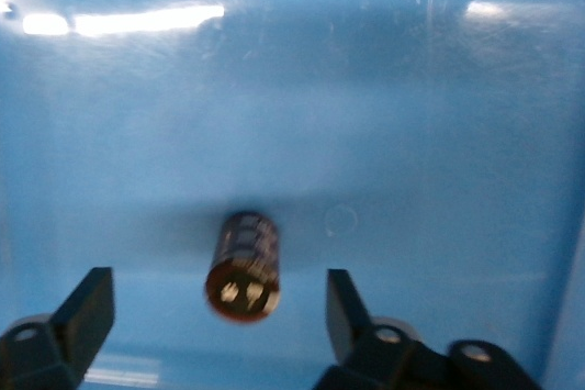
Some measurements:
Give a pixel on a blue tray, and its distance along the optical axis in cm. [112, 122], 20.3 cm
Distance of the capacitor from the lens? approx. 16.3 cm
